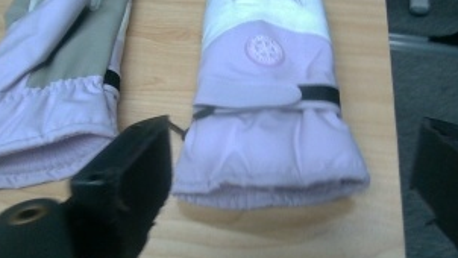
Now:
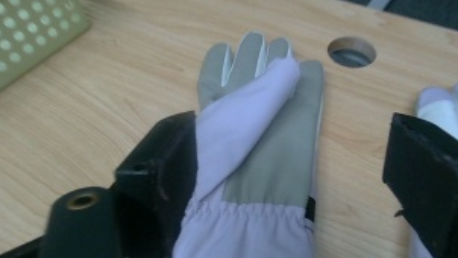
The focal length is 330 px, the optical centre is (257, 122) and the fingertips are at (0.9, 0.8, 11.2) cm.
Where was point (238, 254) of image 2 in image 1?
[37, 115]
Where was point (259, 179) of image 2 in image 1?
[60, 66]
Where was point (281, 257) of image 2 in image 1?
[74, 106]
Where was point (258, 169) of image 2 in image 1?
[60, 60]
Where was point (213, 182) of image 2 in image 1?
[13, 76]
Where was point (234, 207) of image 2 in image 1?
[37, 90]
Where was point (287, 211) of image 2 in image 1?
[85, 80]
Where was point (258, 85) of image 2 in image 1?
out of view
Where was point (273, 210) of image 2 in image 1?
[72, 82]
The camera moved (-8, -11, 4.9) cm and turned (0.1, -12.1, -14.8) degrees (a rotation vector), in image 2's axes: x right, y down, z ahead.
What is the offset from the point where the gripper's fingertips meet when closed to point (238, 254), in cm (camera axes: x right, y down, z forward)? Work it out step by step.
Match in image 1: (37, 115)
Lens distortion: small
Without the rotation = (37, 115) rotated by (-0.1, 12.1, 14.8) degrees = (134, 74)
Shift in y = 74 - 254 = -180 px
Pixels from centre = 74 - 122 = -48 px
Depth = (focal length × move down - pixels from centre × move ahead) / shift = (330 × (-11) - (-48) × 4.9) / (-180) = (-3630 - (-235.2)) / (-180) = -3394.8 / (-180) = 18.9 cm
Right of the camera = (x - centre x) × depth / focal length = (238 - 257) × 18.9 / 330 = -1.1 cm
Down from the camera = (y - centre y) × depth / focal length = (254 - 122) × 18.9 / 330 = 7.6 cm
From the fingertips = (right, down, depth) - fingertips = (-1.1, 7.6, 18.9) - (0.9, 0.8, 11.2) = (-2.0, 6.8, 7.7) cm
Would closing now pinch that exact spot? no
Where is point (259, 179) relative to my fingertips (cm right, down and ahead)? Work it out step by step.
Match in image 1: (60, 66)
Lens distortion: small
Without the rotation = (60, 66) rotated by (-0.1, 12.1, 14.8) degrees = (163, 36)
Shift in y = 36 - 179 = -143 px
Pixels from centre = 36 - 122 = -86 px
Depth = (focal length × move down - pixels from centre × move ahead) / shift = (330 × (-11) - (-86) × 4.9) / (-143) = (-3630 - (-421.4)) / (-143) = -3208.6 / (-143) = 22.4 cm
Right of the camera = (x - centre x) × depth / focal length = (259 - 257) × 22.4 / 330 = 0.1 cm
Down from the camera = (y - centre y) × depth / focal length = (179 - 122) × 22.4 / 330 = 3.9 cm
From the fingertips = (right, down, depth) - fingertips = (0.1, 3.9, 22.4) - (0.9, 0.8, 11.2) = (-0.8, 3.1, 11.2) cm
Would closing now pinch that exact spot? no
